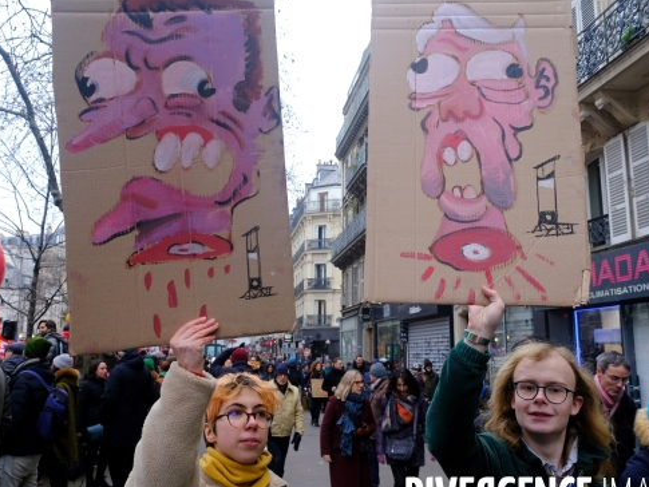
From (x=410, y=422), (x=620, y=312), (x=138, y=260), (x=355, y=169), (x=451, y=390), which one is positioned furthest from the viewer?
(x=355, y=169)

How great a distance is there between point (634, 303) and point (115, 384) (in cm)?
927

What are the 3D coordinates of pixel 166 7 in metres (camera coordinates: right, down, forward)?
(-0.62, -0.93, 2.61)

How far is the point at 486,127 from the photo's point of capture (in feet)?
8.77

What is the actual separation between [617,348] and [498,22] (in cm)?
1122

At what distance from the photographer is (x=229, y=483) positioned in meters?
2.29

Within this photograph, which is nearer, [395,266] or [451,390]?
[451,390]

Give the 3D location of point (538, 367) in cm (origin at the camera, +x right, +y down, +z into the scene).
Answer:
(74, 43, 226)

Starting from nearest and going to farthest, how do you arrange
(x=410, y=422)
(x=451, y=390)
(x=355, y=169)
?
1. (x=451, y=390)
2. (x=410, y=422)
3. (x=355, y=169)

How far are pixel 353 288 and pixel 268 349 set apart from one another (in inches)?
1241

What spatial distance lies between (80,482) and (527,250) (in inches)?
338

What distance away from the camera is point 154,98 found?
8.38 ft

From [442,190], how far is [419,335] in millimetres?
22622

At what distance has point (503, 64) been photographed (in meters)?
2.74

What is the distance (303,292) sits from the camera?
57.5m

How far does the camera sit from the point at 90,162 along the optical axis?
246 centimetres

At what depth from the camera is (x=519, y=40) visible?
2759 millimetres

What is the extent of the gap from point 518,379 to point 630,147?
11275 mm

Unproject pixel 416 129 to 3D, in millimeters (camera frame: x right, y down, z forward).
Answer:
(375, -465, 2655)

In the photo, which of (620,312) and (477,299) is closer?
(477,299)

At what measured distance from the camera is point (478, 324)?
2.18 meters

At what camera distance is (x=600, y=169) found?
1353 centimetres

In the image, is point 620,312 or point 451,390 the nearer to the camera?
point 451,390
